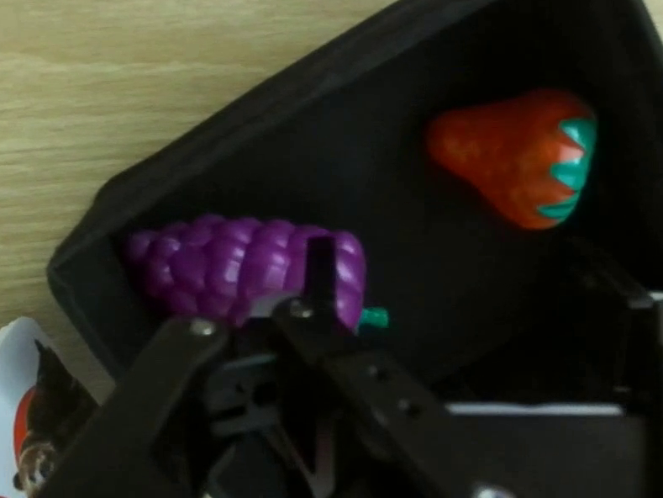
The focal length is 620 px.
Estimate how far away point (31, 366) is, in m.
0.20
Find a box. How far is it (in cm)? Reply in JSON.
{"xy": [352, 61], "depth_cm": 15.4}
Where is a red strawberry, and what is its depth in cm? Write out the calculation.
Pixel: (503, 153)
Edge pixels: (476, 105), (582, 191)
Apparent span = √((582 − 476)² + (191 − 105)²) = 136 px
Physical span ≈ 4.2 cm
Distance from the camera = focal length × physical span / apparent span = 620 × 4.2 / 136 = 19.1 cm
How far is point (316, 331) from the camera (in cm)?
11.5
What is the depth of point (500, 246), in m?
0.23
